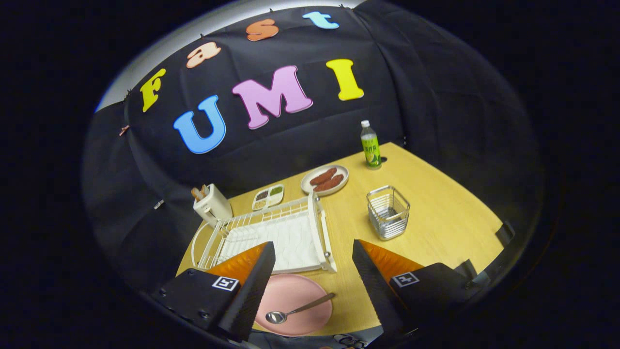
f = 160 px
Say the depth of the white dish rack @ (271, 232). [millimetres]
473
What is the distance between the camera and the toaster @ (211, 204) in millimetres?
558
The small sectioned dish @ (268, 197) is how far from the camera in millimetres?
673
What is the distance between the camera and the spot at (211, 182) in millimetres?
818
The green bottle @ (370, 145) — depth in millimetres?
537
